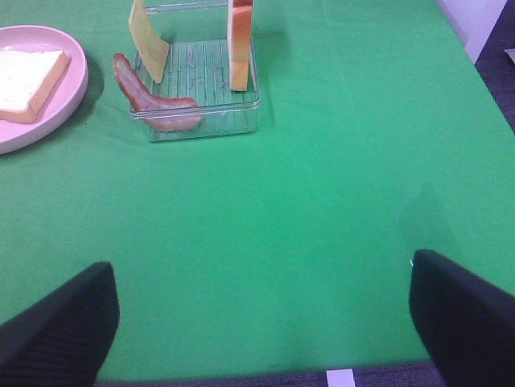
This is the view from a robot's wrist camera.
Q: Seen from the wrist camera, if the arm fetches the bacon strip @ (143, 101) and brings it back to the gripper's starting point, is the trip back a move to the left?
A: no
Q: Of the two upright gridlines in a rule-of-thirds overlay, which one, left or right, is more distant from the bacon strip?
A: right
